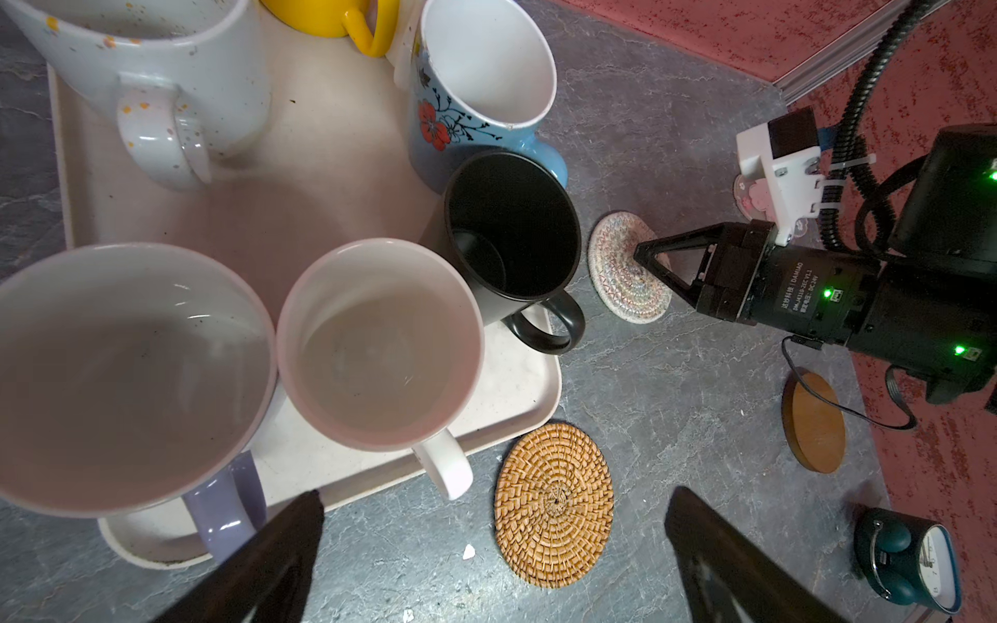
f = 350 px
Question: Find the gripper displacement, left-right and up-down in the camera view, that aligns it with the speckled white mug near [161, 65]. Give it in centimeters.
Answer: Aligning the claw with the speckled white mug near [161, 65] in the gripper's frame takes 13.3 cm left and 10.6 cm up.

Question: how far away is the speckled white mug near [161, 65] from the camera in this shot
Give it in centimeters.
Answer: From the viewpoint of this photo, the speckled white mug near [161, 65] is 14.1 cm away.

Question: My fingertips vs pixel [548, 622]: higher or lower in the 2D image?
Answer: In the 2D image, the fingertips appear higher than pixel [548, 622].

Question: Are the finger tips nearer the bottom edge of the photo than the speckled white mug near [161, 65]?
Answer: Yes.

